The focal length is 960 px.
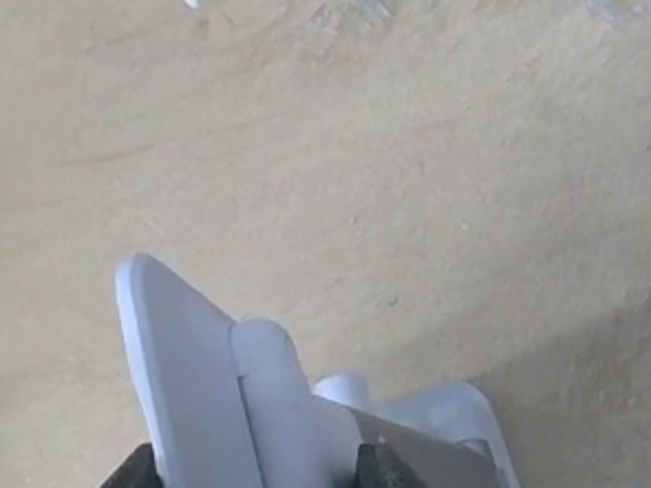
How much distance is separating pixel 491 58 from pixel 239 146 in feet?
0.258

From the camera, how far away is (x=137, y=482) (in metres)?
0.118

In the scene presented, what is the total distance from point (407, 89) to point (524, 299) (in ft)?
0.236

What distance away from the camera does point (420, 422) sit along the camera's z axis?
23.8cm

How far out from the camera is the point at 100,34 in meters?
0.341

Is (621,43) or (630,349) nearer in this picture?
(630,349)

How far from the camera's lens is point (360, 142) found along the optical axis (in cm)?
27.7

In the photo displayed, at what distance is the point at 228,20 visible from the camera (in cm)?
31.5

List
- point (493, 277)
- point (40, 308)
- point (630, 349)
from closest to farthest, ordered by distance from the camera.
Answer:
point (630, 349) < point (493, 277) < point (40, 308)

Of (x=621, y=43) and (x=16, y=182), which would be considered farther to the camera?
(x=16, y=182)

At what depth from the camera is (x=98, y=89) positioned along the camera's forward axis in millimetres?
332

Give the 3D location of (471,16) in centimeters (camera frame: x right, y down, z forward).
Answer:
(3.9, -6.2, 27.6)

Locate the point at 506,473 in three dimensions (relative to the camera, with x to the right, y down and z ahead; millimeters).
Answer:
(42, 54, 223)

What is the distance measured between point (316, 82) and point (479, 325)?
93 millimetres

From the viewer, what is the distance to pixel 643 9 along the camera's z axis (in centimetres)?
25.3

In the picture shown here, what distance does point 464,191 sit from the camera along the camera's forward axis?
0.846 ft

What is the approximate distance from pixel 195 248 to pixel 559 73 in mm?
114

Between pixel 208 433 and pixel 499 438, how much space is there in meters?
0.115

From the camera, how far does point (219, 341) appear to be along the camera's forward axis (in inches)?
5.65

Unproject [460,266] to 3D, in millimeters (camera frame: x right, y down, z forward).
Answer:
(34, 6, 251)

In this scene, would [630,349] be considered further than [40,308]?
No

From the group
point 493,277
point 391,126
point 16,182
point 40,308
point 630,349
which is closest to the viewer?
point 630,349

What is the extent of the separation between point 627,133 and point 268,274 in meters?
0.102
